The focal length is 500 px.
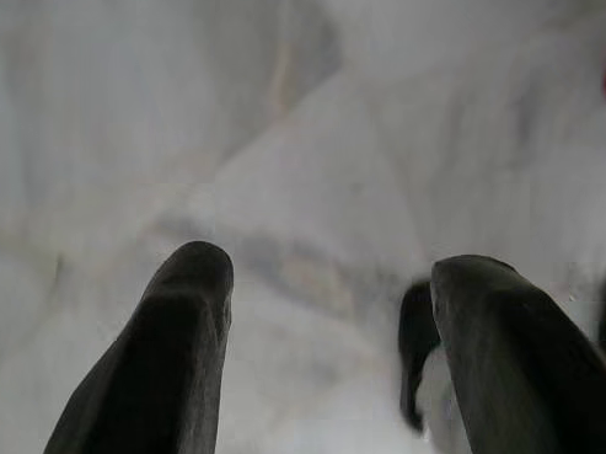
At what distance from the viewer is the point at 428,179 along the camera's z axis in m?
0.618

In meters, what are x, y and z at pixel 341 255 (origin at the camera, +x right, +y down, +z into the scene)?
(0.049, 0.037, 0.633)

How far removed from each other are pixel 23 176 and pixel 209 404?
2.543 feet

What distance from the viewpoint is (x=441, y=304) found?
0.099 metres

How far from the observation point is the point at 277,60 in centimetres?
63.6

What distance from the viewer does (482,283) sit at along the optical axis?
84mm

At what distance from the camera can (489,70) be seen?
1.992 feet

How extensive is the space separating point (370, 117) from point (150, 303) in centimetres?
57.9

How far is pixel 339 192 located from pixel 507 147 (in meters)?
0.210

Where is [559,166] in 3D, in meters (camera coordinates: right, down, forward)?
(0.310, -0.072, 0.600)

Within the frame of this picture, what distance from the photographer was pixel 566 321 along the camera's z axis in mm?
70

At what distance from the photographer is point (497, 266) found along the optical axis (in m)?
0.090

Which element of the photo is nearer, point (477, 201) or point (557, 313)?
point (557, 313)

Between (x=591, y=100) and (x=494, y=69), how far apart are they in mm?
120

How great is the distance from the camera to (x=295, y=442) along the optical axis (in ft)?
2.117

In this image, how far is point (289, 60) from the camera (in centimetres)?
63.4

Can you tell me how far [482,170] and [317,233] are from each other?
8.52 inches

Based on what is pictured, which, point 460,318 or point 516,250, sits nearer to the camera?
point 460,318

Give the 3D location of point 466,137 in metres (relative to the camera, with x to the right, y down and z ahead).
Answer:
(0.200, -0.109, 0.612)

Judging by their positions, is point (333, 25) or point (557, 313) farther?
point (333, 25)

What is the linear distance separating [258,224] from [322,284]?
0.371 ft
